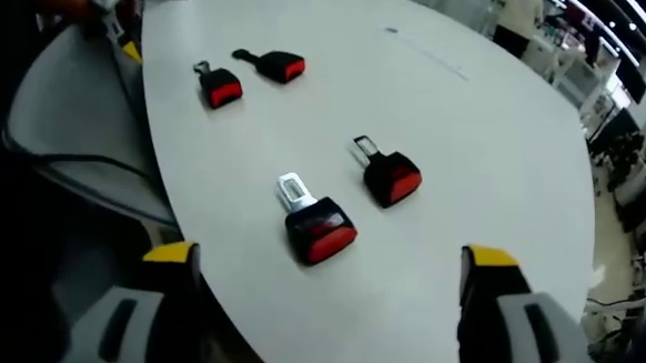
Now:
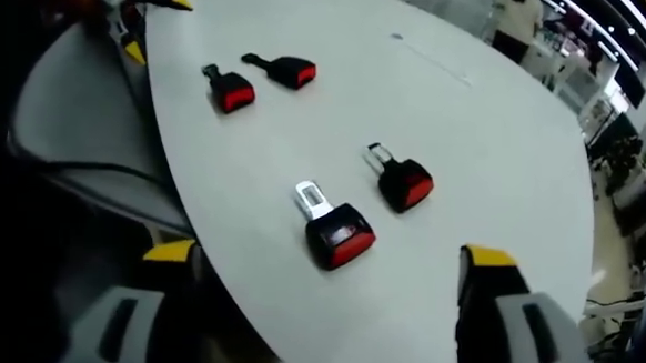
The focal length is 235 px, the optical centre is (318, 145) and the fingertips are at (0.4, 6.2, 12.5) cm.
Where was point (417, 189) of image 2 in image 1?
[404, 183]
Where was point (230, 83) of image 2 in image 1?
[218, 79]
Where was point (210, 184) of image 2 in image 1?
[195, 178]
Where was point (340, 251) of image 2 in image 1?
[319, 246]
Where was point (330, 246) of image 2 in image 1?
[310, 241]
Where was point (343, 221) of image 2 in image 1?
[323, 215]
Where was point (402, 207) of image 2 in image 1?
[387, 201]
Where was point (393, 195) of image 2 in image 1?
[378, 189]
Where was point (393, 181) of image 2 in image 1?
[378, 175]
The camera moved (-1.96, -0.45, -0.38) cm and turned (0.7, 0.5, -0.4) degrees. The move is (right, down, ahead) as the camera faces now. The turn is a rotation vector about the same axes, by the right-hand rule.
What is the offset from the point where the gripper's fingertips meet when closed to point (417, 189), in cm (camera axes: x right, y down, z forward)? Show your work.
Same point in image 1: (404, 183)
Lens distortion: too large to triangulate
Depth: about 22.2 cm
Right of the camera: about 10.2 cm
Down from the camera: about 4.5 cm
From the fingertips = (right, down, depth) - fingertips = (10.2, 4.5, 22.2) - (0.4, 6.2, 12.5) = (9.8, -1.7, 9.7) cm
Is that point where the fingertips would close? no
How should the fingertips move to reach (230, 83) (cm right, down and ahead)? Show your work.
Same point in image 1: (218, 79)
Lens distortion: too large to triangulate
Depth: about 30.7 cm
Right of the camera: about -12.4 cm
Down from the camera: about -8.6 cm
From the fingertips = (right, down, depth) - fingertips = (-12.4, -8.6, 30.7) - (0.4, 6.2, 12.5) = (-12.8, -14.8, 18.2) cm
Is that point where the fingertips would close? no
